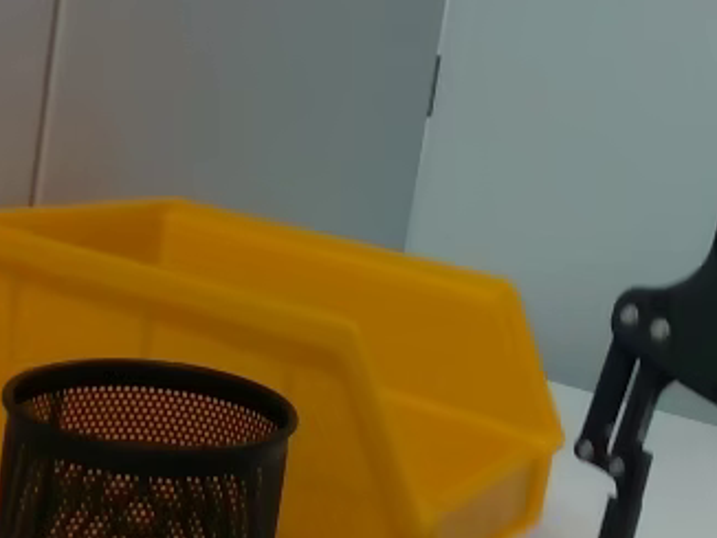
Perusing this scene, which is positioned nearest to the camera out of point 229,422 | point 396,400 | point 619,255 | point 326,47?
point 229,422

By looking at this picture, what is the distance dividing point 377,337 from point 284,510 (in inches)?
5.21

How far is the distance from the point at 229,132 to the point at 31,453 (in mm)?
393

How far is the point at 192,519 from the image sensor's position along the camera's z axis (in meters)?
0.363

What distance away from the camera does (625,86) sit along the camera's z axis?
0.921m

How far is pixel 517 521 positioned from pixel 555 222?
0.431 metres

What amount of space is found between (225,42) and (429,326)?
8.59 inches

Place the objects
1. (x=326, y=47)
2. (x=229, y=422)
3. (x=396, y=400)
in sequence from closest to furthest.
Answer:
1. (x=229, y=422)
2. (x=396, y=400)
3. (x=326, y=47)

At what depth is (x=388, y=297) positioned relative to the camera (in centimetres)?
59.1

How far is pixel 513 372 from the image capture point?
22.35 inches

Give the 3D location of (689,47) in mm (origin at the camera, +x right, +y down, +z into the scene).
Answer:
(227, -153, 904)

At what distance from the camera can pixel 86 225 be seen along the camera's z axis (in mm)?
593

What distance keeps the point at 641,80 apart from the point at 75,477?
64.8cm

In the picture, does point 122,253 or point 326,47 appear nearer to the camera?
point 122,253

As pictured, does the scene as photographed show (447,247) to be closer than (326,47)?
No

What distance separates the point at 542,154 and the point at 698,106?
11.4cm

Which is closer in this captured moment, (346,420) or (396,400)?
(346,420)

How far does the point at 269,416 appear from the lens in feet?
1.365

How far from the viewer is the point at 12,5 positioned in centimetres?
56.6

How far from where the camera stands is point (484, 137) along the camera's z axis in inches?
37.52

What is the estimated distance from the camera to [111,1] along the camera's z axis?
62.0 cm

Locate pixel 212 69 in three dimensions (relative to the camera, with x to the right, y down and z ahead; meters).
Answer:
(-0.077, -0.105, 0.705)

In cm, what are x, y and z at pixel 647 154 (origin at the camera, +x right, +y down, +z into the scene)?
(20.2, -8.0, 92.4)
